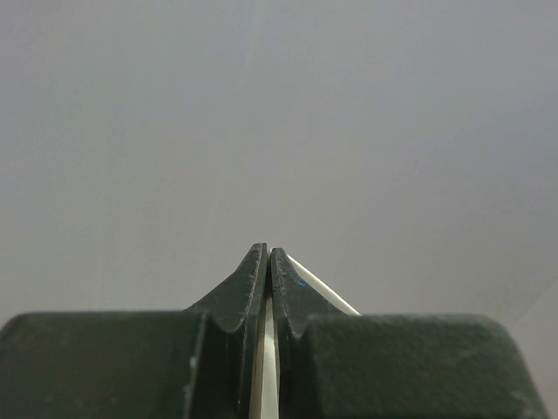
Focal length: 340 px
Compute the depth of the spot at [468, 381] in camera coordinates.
3.0 centimetres.

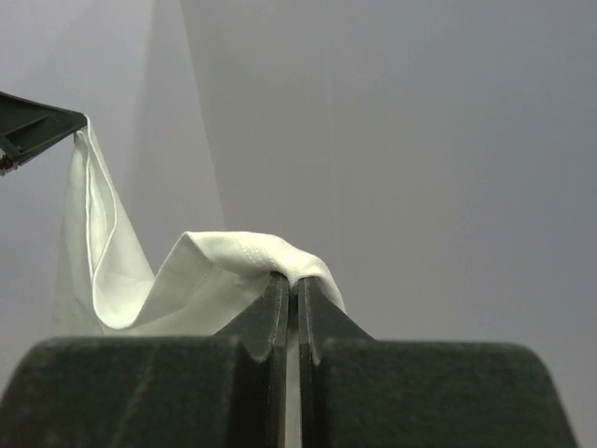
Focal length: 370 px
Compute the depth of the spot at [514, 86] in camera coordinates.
47.1 centimetres.

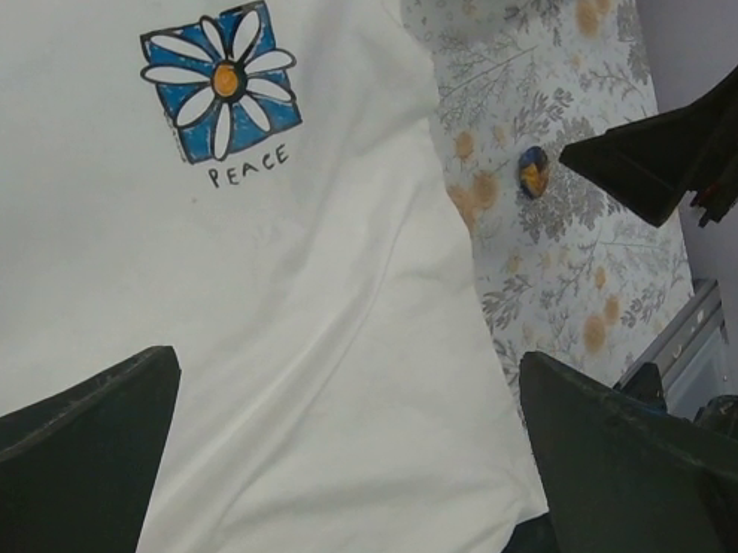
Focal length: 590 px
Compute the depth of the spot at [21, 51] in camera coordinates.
25.4 centimetres.

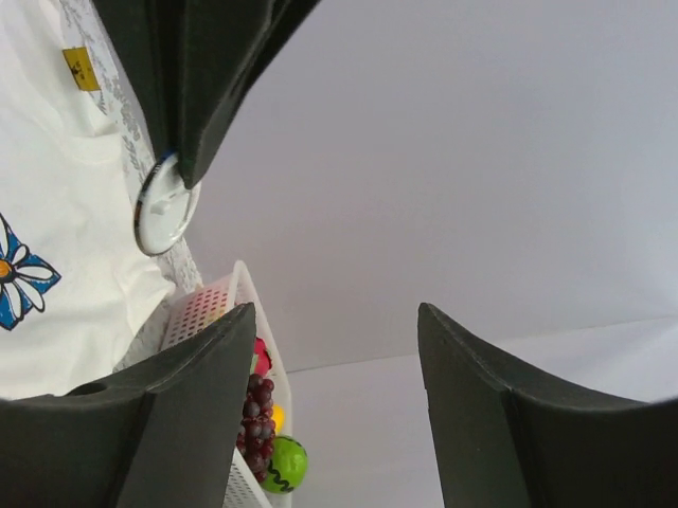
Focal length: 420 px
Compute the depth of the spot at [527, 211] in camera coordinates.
73.6 centimetres.

